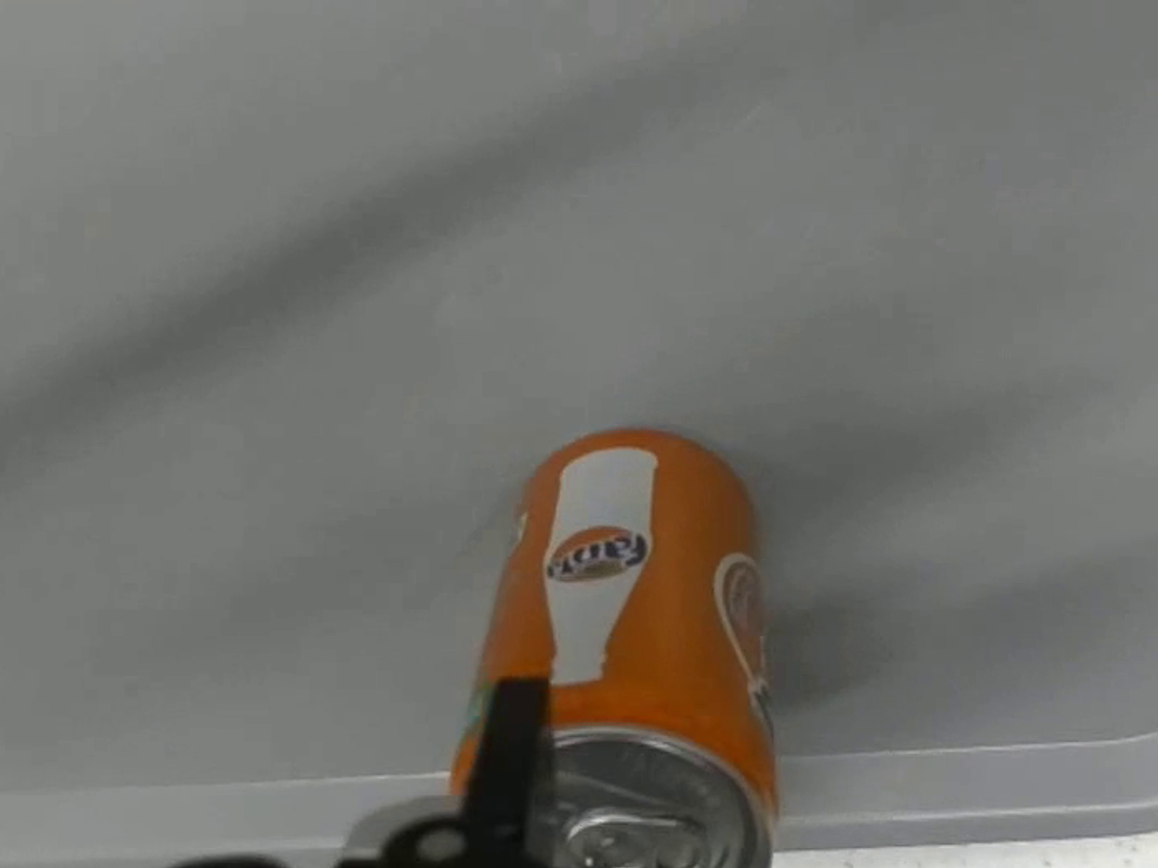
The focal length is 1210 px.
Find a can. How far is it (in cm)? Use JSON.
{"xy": [630, 598], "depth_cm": 21.4}
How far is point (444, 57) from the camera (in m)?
0.231
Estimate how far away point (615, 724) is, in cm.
19.1
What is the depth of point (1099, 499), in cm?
27.9
